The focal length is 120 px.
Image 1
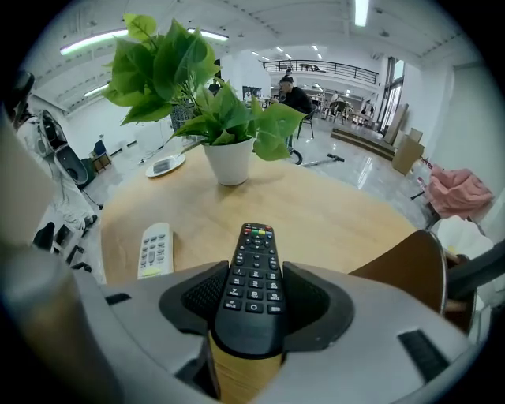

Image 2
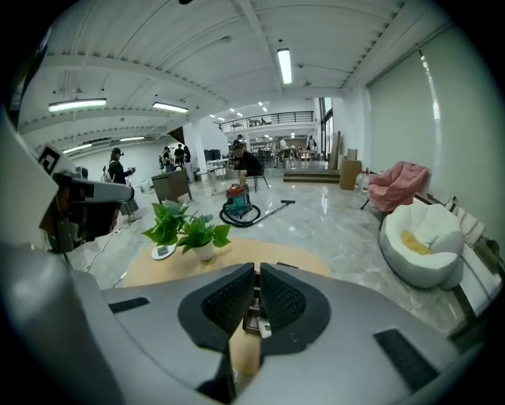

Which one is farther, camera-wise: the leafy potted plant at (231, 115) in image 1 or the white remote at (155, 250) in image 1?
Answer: The leafy potted plant.
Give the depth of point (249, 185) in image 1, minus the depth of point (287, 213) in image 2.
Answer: -1.457 m.
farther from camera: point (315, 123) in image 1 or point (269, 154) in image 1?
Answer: Point (315, 123) in image 1.
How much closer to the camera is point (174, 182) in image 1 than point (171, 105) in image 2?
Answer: 1.942 m.
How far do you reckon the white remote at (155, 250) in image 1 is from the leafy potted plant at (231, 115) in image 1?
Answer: 0.226 m.
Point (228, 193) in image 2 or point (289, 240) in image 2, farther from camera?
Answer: Point (228, 193) in image 2.
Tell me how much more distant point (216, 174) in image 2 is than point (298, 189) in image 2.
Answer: 1.621 m.
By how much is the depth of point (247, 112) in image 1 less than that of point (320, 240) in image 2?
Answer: 0.996 m.
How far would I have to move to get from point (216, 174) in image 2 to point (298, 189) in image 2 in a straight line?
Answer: 3.004 m.
